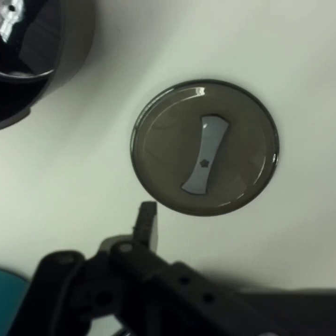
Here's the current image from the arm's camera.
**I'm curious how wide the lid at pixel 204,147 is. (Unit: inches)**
4.4

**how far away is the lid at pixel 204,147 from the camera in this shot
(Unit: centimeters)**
25.8

